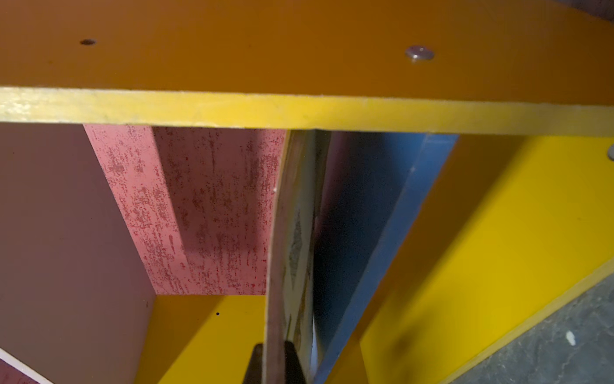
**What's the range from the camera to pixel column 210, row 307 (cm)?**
54.5 cm

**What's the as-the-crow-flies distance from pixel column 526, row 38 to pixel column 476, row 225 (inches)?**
6.3 in

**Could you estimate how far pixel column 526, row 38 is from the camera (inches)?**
6.1 in

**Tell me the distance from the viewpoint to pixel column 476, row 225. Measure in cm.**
27.8 cm

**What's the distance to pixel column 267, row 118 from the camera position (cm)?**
9.6 cm

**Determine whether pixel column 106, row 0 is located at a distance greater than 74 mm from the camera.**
yes

